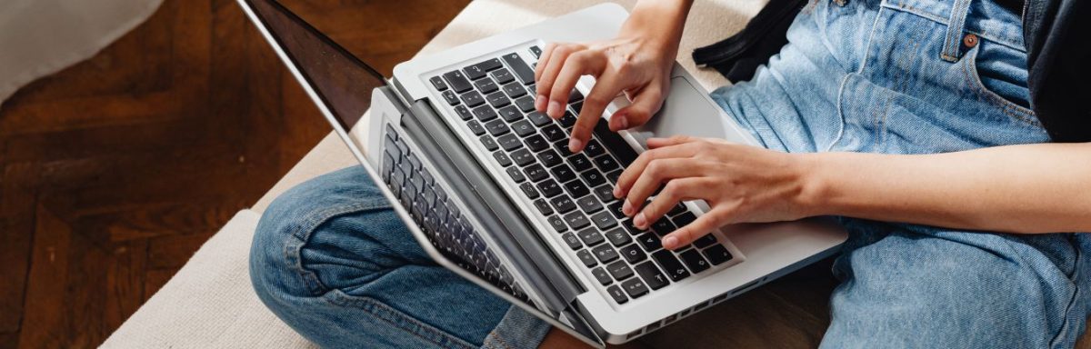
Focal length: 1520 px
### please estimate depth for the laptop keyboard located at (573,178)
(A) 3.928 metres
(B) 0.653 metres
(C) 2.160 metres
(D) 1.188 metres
(D)

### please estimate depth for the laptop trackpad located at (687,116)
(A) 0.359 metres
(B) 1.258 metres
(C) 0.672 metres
(B)

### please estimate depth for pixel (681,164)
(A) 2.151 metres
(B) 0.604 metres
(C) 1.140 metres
(C)

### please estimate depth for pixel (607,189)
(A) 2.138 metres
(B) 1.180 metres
(B)

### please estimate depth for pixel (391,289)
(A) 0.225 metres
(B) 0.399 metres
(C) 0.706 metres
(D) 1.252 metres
(D)

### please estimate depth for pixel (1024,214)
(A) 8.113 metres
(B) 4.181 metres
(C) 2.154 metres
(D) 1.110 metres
(D)

